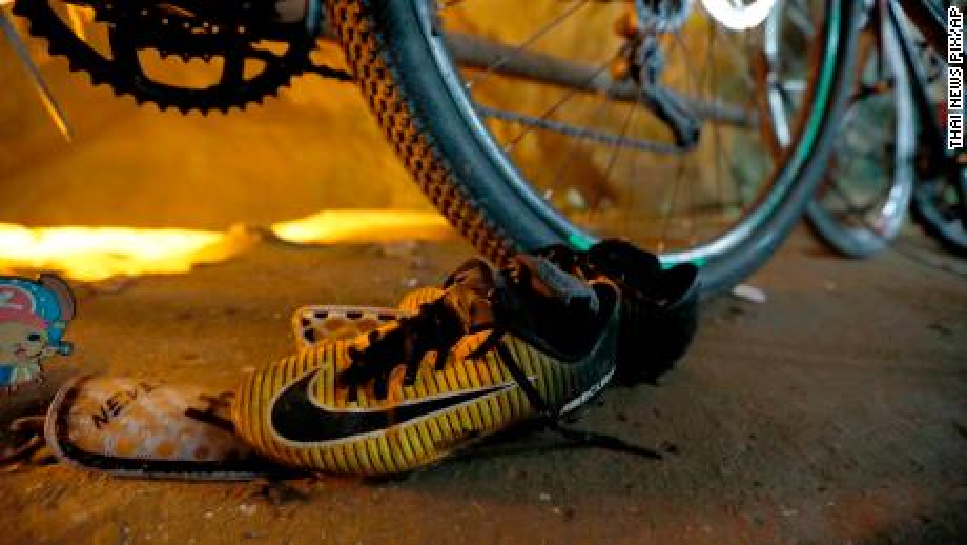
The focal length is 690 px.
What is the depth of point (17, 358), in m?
0.395
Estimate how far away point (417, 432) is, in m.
0.385
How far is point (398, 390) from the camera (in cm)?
38.6
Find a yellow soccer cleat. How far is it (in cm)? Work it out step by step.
Position in the image: (438, 375)
Opposite edges: (244, 438), (619, 312)
Size in the image = sqrt((619 - 244)^2 + (438 - 312)^2) = 396 px
Real size: about 22.5 cm
Distance from the camera = focal length * real size / size in the image = 690 * 22.5 / 396 = 39.2 cm
